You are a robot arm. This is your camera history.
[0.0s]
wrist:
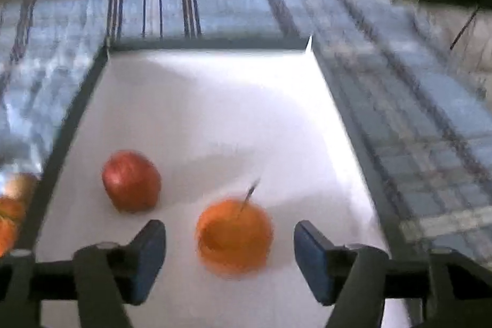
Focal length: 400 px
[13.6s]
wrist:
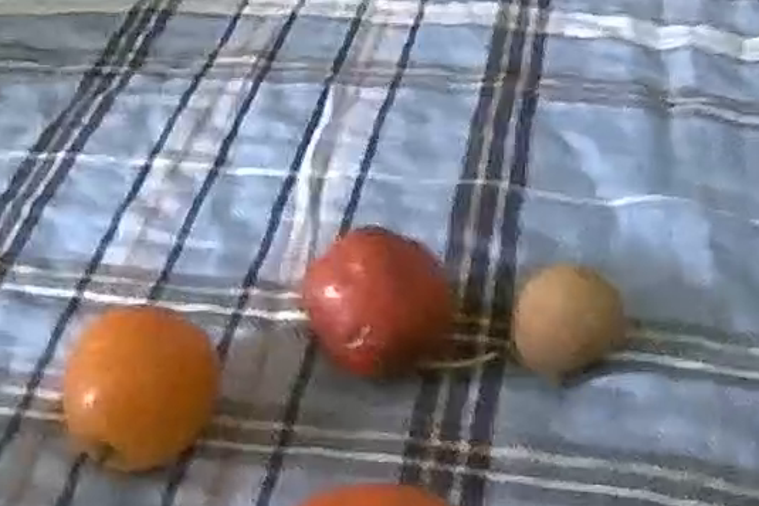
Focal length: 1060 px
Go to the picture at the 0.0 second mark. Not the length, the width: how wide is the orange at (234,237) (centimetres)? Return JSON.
{"estimate_cm": 3.7}
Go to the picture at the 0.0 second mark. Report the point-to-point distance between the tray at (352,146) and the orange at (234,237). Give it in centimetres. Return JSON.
{"estimate_cm": 9.3}
